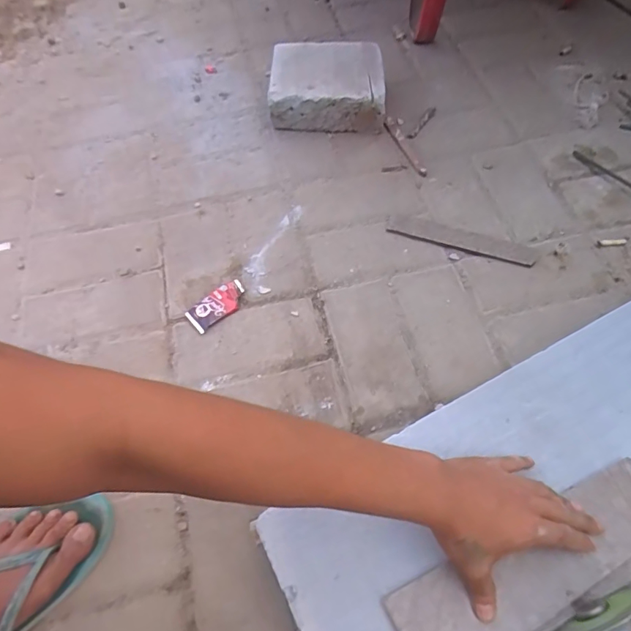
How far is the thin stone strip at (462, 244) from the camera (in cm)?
68.8
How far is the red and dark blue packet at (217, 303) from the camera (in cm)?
65.4
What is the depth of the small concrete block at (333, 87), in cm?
82.9
